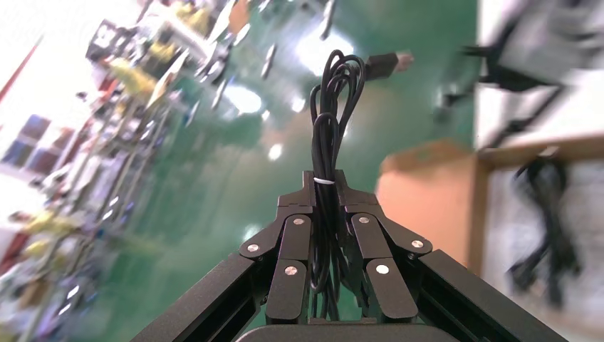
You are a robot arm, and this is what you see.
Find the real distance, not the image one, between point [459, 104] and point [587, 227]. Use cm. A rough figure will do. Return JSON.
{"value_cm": 32}
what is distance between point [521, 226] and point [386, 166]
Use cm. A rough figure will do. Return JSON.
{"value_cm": 26}
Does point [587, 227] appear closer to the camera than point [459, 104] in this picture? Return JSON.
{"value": true}
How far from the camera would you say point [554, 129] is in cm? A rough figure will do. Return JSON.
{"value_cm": 47}
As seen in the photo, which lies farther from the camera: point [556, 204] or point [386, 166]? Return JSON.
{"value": "point [386, 166]"}
